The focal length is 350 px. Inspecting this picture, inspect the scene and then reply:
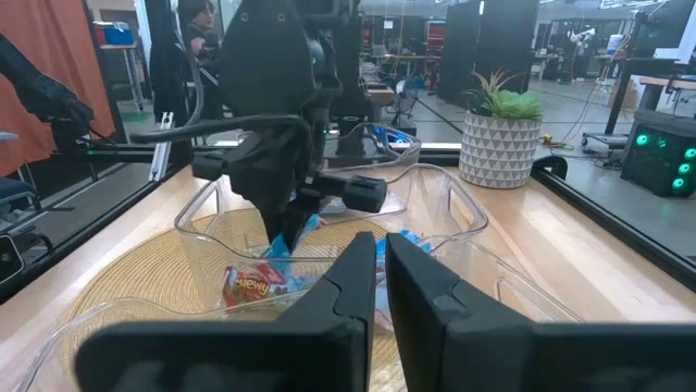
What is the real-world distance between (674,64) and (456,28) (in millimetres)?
2184

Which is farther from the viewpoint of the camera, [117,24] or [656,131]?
[117,24]

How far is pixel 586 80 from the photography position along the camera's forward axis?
4.283 m

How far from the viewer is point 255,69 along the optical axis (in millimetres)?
225

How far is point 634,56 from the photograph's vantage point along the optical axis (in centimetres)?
354.3

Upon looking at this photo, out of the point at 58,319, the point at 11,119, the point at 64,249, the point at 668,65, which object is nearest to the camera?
the point at 58,319

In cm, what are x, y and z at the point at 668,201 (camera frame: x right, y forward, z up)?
(270.0, 292.4, -4.8)

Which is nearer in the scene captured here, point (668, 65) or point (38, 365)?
point (38, 365)

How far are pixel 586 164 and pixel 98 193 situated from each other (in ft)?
14.824

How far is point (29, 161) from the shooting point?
191.6cm

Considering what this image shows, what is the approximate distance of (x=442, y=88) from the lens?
14.797ft

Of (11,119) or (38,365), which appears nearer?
(38,365)

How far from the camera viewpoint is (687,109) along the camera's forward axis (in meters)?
3.229

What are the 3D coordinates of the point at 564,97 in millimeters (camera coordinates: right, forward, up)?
(2749, 4407, 1255)

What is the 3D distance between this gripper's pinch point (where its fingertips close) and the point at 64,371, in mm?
306

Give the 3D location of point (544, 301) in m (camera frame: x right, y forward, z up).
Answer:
(0.199, 0.353, -0.106)

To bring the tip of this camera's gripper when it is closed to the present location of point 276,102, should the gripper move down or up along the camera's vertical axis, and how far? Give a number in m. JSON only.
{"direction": "up", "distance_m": 0.081}

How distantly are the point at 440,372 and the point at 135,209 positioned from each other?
24.12 inches

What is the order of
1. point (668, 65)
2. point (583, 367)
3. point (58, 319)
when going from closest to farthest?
point (583, 367) < point (58, 319) < point (668, 65)

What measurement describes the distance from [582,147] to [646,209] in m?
1.201

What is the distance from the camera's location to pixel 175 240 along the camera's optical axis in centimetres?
46.1

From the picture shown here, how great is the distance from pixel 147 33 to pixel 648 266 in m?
0.868

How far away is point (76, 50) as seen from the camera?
7.749 ft

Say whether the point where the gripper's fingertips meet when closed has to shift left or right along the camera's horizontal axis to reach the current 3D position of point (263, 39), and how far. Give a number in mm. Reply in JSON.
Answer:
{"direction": "left", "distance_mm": 64}

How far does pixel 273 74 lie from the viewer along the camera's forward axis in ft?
0.742

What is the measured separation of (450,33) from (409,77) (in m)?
0.709

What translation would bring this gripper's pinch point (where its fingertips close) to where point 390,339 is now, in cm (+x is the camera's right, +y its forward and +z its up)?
(2.7, 19.6, -10.6)
